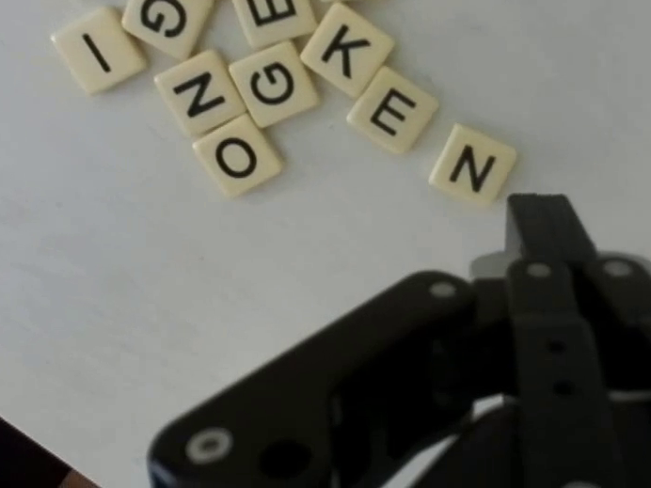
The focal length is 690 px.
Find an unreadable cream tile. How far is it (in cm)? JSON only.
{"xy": [101, 54], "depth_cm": 18.4}
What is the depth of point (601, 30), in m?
0.182
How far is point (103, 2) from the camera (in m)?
0.183
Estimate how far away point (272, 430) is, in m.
0.088
